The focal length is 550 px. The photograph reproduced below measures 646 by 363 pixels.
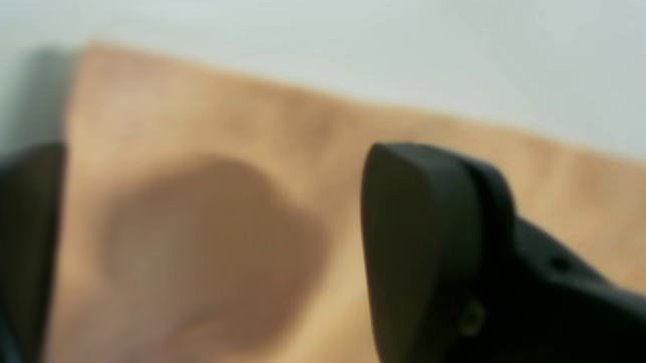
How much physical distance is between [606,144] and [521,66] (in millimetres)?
34

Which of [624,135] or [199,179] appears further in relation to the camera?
[624,135]

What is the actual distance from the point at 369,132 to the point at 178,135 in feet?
0.16

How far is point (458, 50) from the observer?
16.1cm

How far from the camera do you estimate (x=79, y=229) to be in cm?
11.0

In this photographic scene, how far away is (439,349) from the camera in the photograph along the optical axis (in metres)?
0.09

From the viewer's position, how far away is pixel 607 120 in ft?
0.58

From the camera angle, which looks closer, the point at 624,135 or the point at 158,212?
the point at 158,212

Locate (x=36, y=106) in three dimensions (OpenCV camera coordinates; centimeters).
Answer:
(-6.2, -1.6, 11.2)

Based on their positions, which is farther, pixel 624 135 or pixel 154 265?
pixel 624 135

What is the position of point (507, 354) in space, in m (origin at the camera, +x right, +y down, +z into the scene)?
(0.026, 0.025, 0.082)

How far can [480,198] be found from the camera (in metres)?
0.09

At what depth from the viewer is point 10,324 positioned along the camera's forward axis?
0.08 metres

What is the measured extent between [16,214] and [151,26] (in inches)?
2.53

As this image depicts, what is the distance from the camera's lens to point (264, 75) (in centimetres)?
13.6

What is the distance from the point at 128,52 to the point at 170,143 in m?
0.02

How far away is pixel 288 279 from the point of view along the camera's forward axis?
12.5cm

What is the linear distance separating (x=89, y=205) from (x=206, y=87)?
39mm

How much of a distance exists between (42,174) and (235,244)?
0.05 metres

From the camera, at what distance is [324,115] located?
0.14 metres

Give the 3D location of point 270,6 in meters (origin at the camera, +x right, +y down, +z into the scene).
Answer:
(-0.014, -0.044, 0.141)
